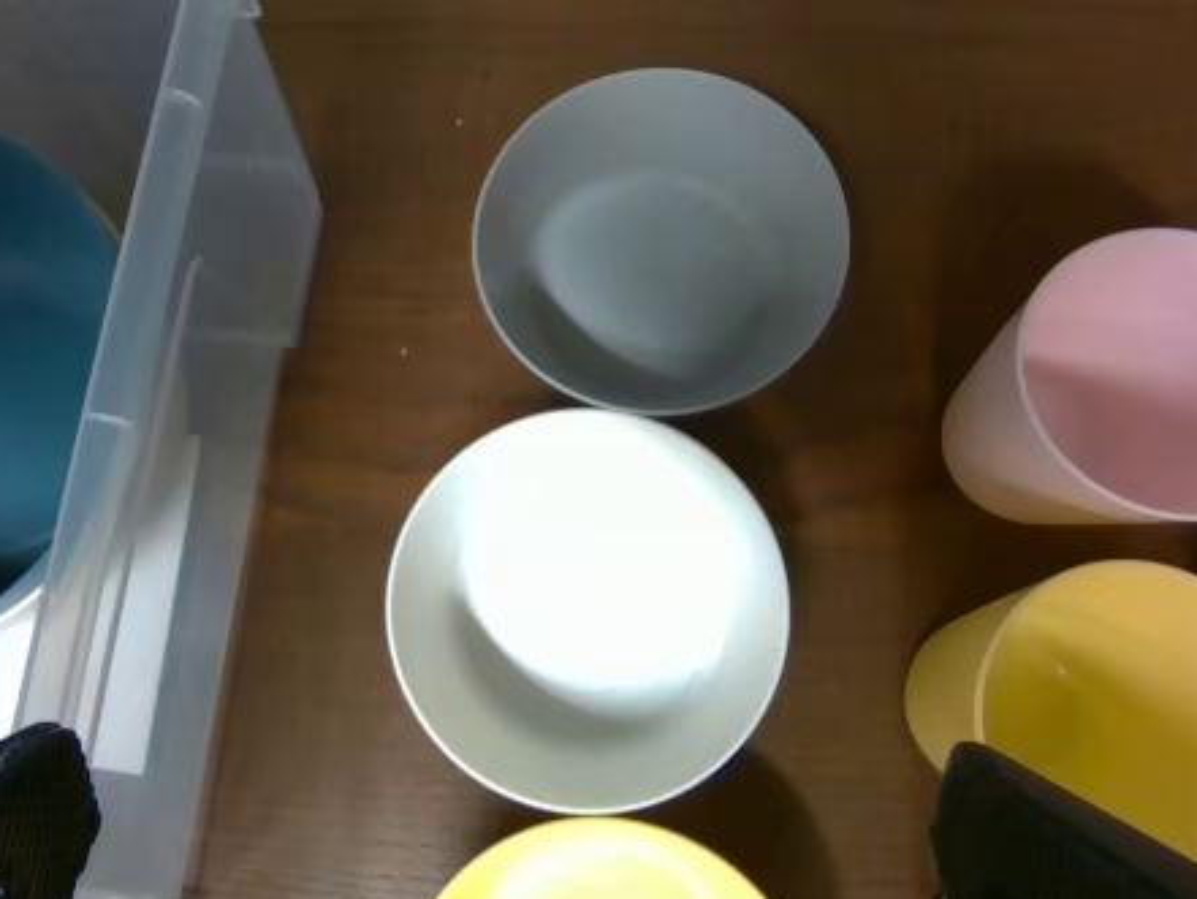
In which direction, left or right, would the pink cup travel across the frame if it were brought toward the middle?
left
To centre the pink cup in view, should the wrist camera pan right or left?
right
